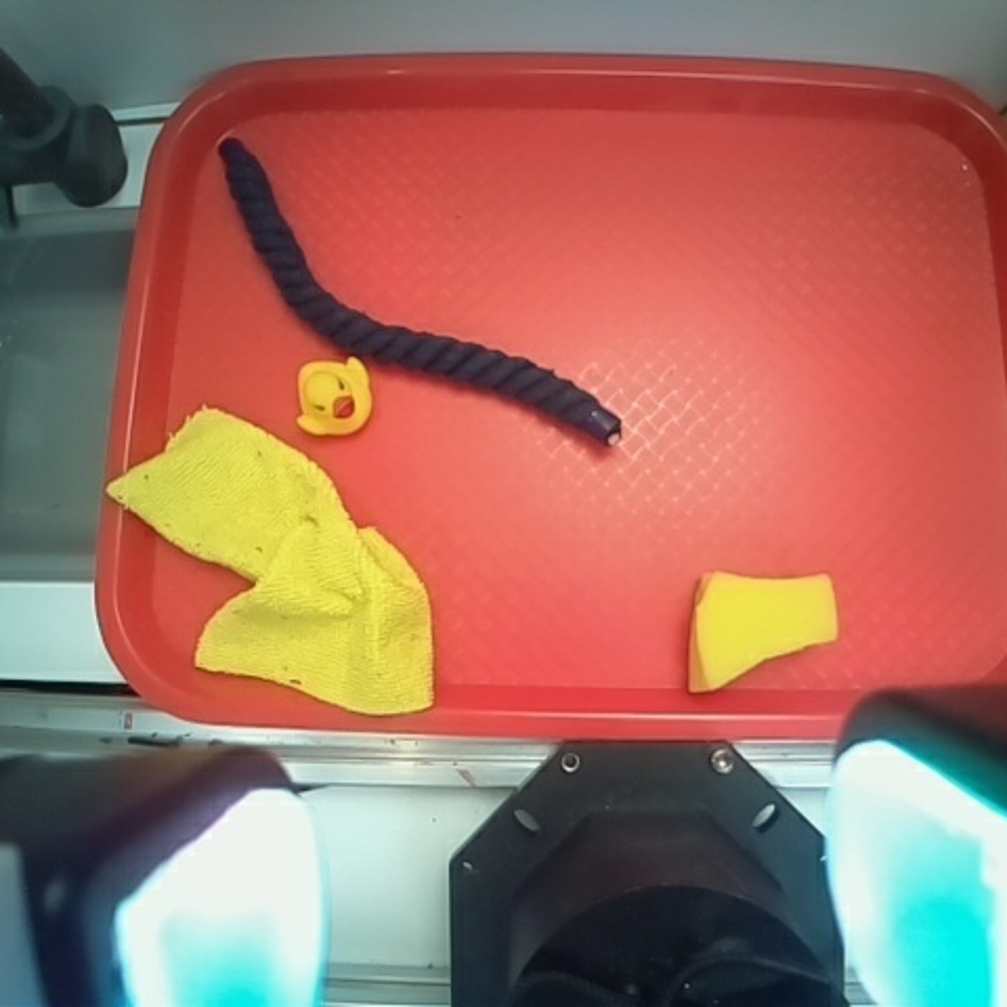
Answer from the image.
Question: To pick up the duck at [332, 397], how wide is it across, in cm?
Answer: About 3.0 cm

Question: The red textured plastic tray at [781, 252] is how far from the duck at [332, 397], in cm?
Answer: About 20.6 cm

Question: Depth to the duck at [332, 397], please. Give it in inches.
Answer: About 11.0 in

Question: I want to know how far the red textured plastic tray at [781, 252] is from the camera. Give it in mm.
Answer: About 307 mm

